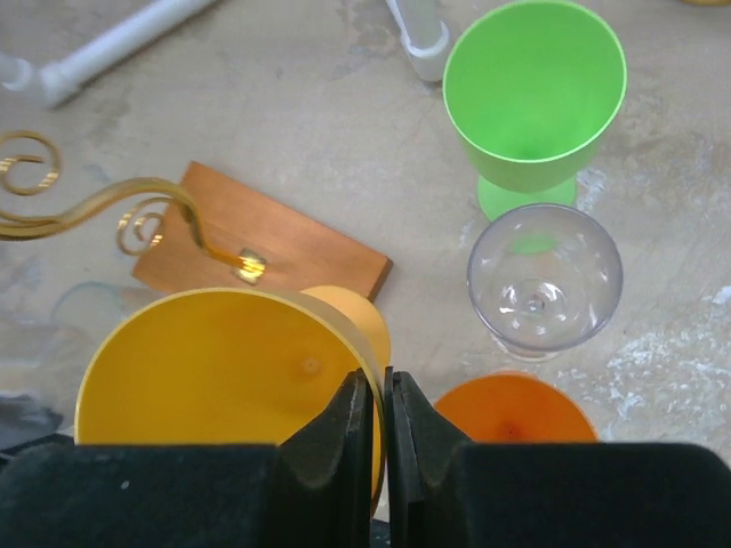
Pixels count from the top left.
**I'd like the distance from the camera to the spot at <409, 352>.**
39.3 centimetres

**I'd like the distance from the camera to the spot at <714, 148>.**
34.9 centimetres

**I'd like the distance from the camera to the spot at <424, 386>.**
38.5 centimetres

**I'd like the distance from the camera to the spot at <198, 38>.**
50.5 centimetres

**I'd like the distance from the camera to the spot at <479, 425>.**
25.4 centimetres

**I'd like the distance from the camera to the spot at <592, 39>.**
23.5 centimetres

